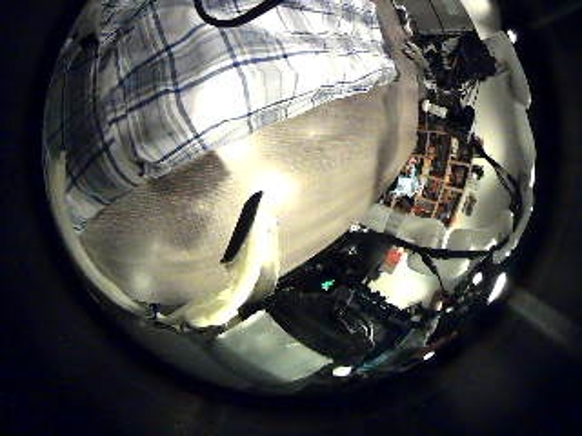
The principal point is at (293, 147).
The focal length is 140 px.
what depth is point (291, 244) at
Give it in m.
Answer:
0.163
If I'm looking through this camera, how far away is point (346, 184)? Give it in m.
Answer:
0.212
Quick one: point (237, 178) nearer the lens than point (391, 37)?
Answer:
yes
